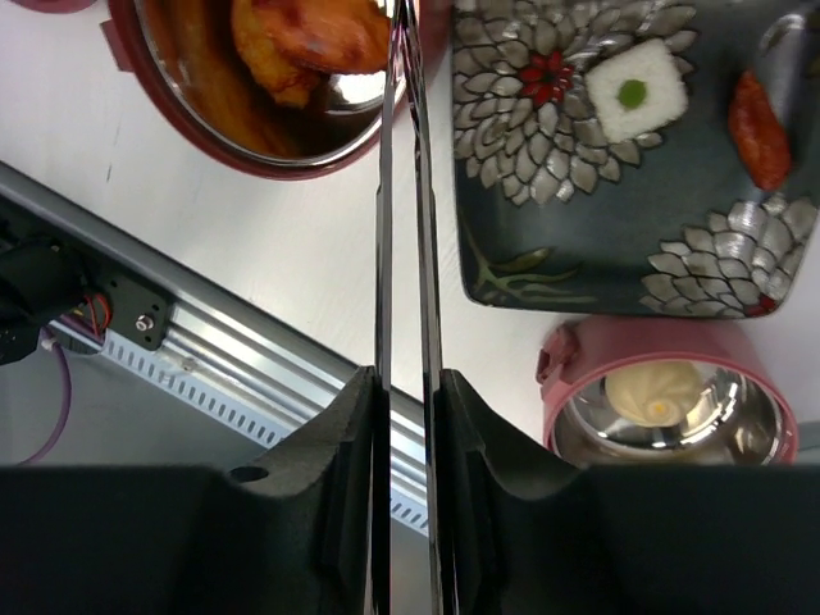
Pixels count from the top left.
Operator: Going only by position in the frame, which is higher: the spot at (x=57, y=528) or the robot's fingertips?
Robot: the robot's fingertips
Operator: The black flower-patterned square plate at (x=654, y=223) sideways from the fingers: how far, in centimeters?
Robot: right: 14.5 cm
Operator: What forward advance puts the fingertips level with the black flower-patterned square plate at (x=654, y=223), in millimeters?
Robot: 150 mm
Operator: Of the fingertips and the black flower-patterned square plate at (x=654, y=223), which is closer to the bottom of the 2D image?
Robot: the fingertips
